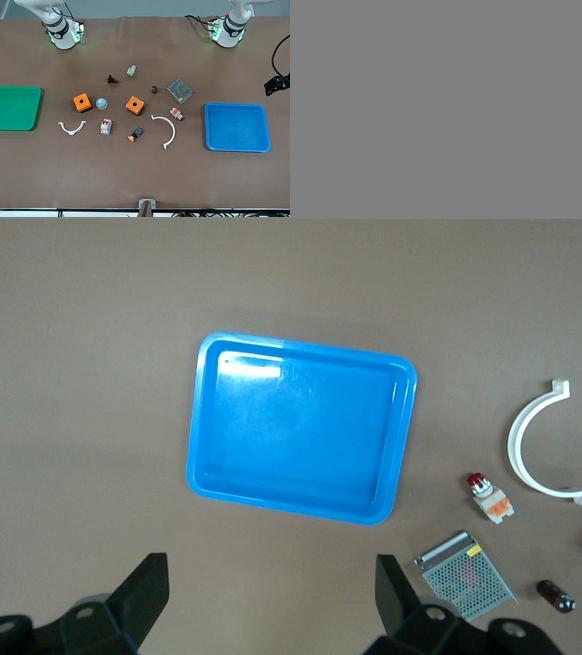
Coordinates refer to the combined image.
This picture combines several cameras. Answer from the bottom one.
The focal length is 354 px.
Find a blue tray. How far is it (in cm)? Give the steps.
Location: (301, 369)
Edge pixels: (192, 413), (405, 443)
Size in pixels = sqrt((405 - 192)**2 + (443 - 413)**2) = 215 px
True size ~ 33.2 cm
Distance from the camera = focal length * true size / size in pixels = 354 * 33.2 / 215 = 54.7 cm
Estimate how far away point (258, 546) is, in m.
0.61
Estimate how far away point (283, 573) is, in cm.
61.2
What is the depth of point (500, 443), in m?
0.55
